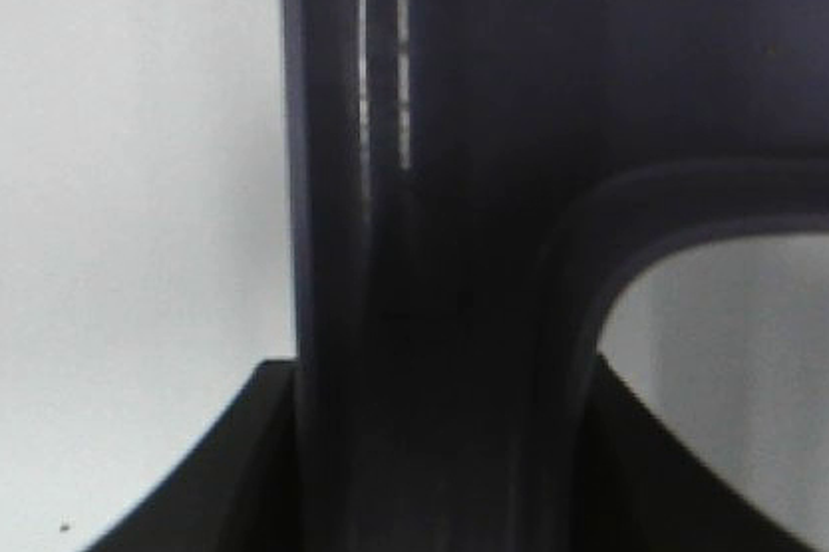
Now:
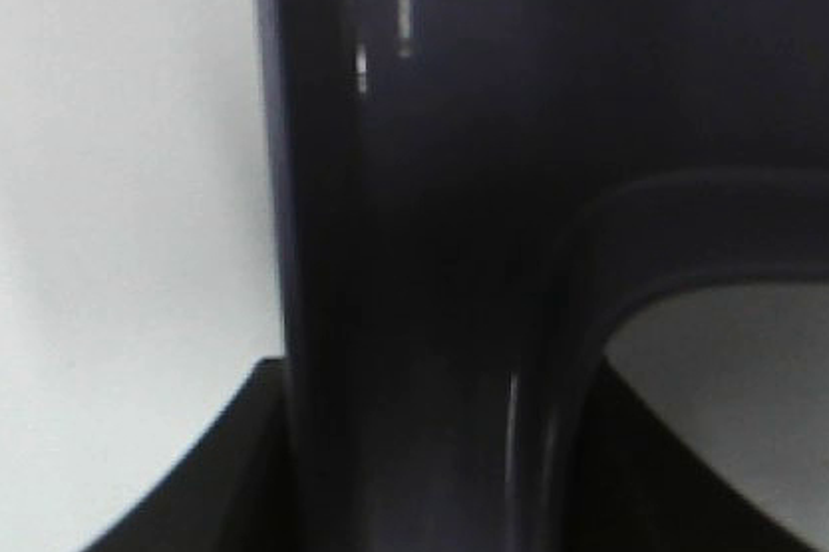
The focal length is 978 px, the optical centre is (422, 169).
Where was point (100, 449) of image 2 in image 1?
[157, 314]
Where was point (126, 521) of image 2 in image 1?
on the gripper
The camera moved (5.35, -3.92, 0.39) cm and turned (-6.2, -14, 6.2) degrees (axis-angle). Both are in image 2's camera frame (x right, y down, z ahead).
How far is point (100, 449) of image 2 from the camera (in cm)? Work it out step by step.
Same point in image 1: (157, 314)
Lens distortion: small
With the camera's turn undone = (157, 314) rotated by (6.2, 14, -6.2) degrees = (414, 218)
Disparity in x = 414 - 100 = 314 px
Pixels from centre = 414 - 422 = -8 px
Depth = (focal length · move right - pixels from centre · move ahead) / disparity = (978 · 5.35 - (-8) · 0.39) / 314 = (5232.3 - (-3.12)) / 314 = 5235.42 / 314 = 16.7 cm
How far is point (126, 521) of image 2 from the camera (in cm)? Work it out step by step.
Same point in image 1: it moves with the camera, so can't triangulate
Estimated depth ≈ 8.1 cm
